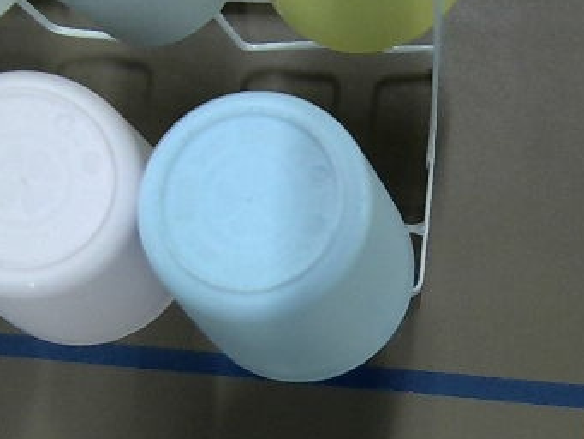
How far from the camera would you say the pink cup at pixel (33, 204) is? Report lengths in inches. 7.6 inches
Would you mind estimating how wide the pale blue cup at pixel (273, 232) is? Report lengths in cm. 5.6 centimeters
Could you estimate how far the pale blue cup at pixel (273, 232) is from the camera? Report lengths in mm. 185 millimeters
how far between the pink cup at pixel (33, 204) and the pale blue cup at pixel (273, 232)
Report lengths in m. 0.060 meters
